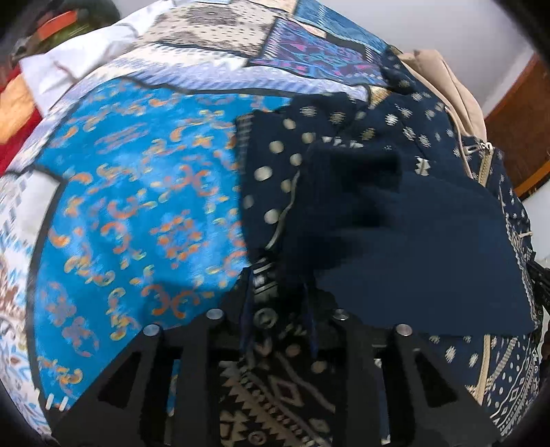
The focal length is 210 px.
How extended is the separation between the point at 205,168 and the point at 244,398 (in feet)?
0.525

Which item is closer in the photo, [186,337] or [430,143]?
[186,337]

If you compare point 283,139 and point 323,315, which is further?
point 283,139

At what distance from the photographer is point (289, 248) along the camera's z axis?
0.367 feet

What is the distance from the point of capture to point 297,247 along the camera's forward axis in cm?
11.0

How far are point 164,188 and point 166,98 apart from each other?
0.088 m

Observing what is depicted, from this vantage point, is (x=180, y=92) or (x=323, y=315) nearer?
(x=323, y=315)

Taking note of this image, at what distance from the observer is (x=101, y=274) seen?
0.086m

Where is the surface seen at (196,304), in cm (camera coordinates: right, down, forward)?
(-5.0, 5.2, 12.0)

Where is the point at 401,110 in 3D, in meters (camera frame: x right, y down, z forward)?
(0.110, -0.097, 0.142)

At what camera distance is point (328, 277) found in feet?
0.355

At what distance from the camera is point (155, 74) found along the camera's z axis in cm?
14.4

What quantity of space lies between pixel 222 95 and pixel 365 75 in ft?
0.579

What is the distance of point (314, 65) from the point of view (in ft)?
0.636

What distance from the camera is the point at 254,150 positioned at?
0.446 feet

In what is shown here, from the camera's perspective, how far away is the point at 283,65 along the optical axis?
0.586ft

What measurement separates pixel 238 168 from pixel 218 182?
0.062ft

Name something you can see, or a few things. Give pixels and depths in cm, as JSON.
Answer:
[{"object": "bedspread", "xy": [138, 193], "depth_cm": 11.6}]
